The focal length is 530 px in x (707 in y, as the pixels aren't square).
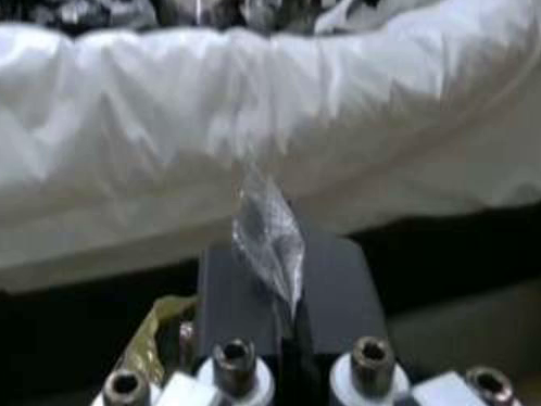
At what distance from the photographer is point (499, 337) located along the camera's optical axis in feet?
3.524

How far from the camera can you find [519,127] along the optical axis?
0.993m

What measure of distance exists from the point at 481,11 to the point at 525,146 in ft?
0.664

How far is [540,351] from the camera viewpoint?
1.182 m

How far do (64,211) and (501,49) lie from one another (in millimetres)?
720

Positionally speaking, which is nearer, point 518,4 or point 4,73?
point 4,73

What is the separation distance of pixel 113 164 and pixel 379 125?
38.7 centimetres

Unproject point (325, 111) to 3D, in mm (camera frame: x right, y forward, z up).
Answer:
(74, 756, 94)

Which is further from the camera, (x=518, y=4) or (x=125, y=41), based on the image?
(x=518, y=4)

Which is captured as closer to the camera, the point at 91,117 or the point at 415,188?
the point at 91,117

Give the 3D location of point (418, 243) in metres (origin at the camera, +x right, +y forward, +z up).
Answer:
(0.251, 0.930, -0.054)

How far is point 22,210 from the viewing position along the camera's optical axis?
0.582 meters

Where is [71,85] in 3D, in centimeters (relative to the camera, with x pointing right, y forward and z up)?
(-23.5, 61.6, 10.3)

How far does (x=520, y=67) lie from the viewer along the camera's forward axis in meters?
0.941

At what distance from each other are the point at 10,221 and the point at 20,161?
0.173 feet

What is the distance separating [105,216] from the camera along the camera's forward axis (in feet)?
2.089

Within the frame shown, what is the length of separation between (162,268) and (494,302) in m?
0.670

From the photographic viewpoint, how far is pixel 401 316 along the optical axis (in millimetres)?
932

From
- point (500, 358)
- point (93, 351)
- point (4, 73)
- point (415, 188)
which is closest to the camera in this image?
point (4, 73)

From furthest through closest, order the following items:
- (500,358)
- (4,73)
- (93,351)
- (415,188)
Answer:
(500,358) → (415,188) → (93,351) → (4,73)

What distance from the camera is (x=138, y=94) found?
65.1cm

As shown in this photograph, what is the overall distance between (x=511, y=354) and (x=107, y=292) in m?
0.838

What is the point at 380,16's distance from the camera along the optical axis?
1196 mm
